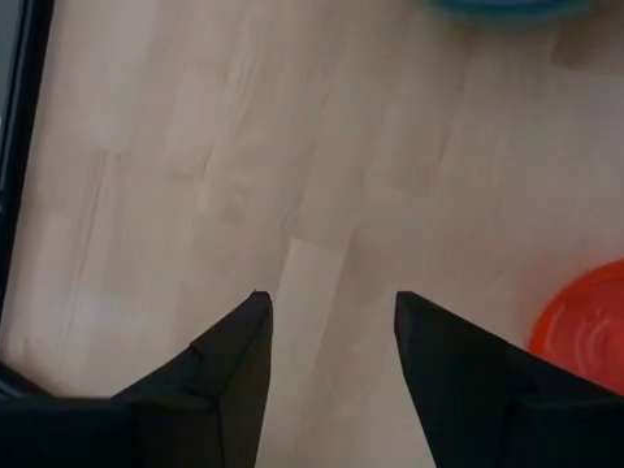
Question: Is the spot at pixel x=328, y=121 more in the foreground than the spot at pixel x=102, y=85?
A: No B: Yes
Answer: B

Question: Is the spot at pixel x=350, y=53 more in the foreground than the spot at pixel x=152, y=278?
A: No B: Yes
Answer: B

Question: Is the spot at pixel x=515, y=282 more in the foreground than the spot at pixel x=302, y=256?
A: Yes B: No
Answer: A

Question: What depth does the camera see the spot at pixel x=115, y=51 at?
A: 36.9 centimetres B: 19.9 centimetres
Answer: A

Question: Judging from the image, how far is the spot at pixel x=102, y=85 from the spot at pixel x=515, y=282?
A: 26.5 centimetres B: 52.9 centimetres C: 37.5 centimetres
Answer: C

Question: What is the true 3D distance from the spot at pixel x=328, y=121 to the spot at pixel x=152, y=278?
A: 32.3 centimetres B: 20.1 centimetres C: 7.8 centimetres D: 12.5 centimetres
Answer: B

